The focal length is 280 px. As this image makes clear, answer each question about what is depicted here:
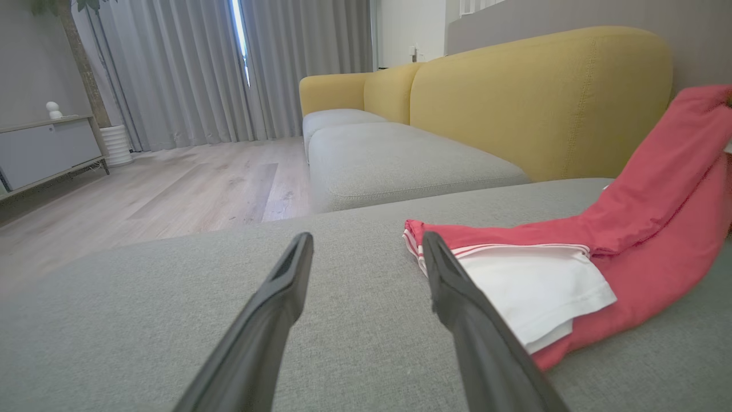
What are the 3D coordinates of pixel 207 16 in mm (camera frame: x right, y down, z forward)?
(-1695, -2165, 2888)

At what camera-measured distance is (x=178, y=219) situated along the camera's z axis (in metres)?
1.39

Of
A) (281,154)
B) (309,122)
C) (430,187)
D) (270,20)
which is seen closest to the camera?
(430,187)

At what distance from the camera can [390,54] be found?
2.70 m

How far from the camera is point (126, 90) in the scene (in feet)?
9.74

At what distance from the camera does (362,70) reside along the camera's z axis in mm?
3405

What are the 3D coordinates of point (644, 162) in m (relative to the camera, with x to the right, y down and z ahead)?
(0.316, -0.064, 0.301)

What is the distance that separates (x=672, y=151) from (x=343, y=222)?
0.39 metres

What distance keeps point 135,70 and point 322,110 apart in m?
2.17

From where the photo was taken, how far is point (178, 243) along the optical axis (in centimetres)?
39.3

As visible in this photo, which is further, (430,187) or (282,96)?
(282,96)

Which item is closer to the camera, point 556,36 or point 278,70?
point 556,36

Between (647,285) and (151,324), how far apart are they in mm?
427

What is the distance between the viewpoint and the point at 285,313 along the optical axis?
0.08m

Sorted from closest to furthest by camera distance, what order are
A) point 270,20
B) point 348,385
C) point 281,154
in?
1. point 348,385
2. point 281,154
3. point 270,20

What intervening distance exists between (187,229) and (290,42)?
2779 millimetres

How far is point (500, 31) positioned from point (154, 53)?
136.37 inches

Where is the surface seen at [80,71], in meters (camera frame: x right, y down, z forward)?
(-2.485, -1.280, 2.281)

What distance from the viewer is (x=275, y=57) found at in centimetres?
317.1

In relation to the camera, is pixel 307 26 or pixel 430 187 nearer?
pixel 430 187

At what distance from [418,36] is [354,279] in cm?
230.4

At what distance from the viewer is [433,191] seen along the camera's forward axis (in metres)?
0.66

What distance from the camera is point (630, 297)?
0.22 meters
